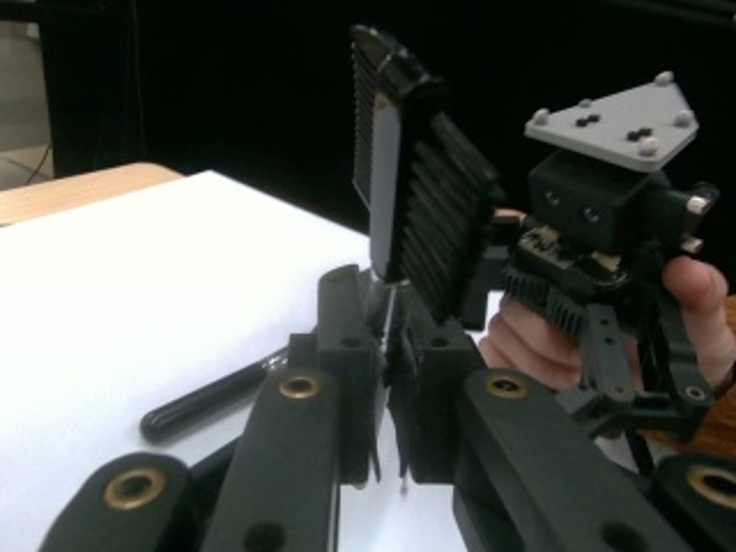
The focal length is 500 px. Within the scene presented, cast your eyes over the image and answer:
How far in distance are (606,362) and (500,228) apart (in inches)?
3.53

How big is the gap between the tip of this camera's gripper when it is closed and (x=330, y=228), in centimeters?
44.0

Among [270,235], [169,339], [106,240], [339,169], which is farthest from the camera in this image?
[339,169]

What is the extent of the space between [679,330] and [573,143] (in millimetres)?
79

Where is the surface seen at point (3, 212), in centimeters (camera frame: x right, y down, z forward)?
(-34.0, -5.9, 43.6)

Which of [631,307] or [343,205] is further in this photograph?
[343,205]

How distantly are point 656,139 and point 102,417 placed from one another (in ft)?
0.929

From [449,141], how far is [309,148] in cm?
110.8

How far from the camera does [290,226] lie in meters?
0.530

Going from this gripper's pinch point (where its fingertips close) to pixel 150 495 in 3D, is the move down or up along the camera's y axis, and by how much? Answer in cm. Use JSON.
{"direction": "down", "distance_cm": 1.7}

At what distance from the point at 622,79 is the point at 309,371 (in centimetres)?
101.8

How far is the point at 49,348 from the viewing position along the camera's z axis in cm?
28.7

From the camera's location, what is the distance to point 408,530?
254 mm

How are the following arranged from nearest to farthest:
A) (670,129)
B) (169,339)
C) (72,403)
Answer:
(670,129) → (72,403) → (169,339)

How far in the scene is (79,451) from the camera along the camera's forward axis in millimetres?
236

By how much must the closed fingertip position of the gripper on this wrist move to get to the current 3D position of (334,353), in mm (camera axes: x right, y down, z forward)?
(-6, 5, -35)

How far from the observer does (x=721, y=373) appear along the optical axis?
0.251 meters

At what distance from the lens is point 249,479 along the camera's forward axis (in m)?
0.055

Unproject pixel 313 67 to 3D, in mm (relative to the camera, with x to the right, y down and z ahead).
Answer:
(-117, -443, 1054)

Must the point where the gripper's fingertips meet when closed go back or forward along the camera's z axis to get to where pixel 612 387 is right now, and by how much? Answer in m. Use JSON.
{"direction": "forward", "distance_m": 0.058}

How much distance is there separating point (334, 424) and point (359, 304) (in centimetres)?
3.1

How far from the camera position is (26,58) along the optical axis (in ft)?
4.629

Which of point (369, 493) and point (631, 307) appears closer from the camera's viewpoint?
point (631, 307)

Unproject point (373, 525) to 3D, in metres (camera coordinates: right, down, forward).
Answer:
(0.002, 0.125, 0.251)

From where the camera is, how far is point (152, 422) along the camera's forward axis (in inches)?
9.76

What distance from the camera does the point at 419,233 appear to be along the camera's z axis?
0.075 metres

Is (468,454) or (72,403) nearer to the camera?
(468,454)
